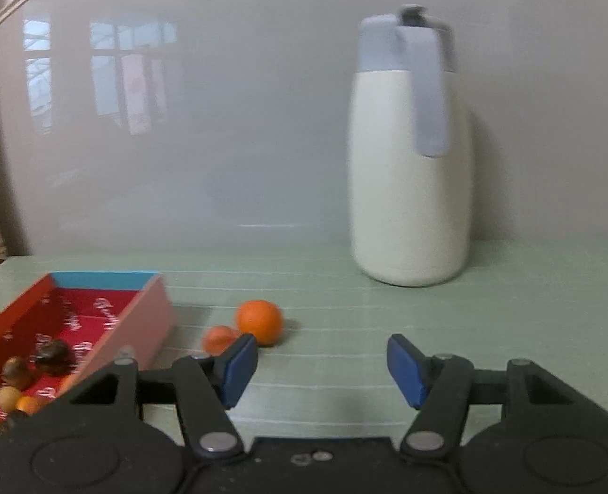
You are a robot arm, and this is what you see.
Is the spot at (x=585, y=36) nearer to the camera than the spot at (x=564, y=368), or the other way round? Answer in a sentence.
Comparing how far the spot at (x=564, y=368) and the spot at (x=585, y=36) are from the camera, the nearer is the spot at (x=564, y=368).

Which one is closer to the lens, the spot at (x=527, y=188) or the spot at (x=64, y=343), in this image? Answer in a sentence.
Of the spot at (x=527, y=188) and the spot at (x=64, y=343), the one in front from the camera's view is the spot at (x=64, y=343).

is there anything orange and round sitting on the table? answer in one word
yes

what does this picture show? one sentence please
a black gripper with blue pads reaches over a pale green table with two small orange round things, an open red box holding some round items on the left, and a tall white jug with a grey handle at the back.

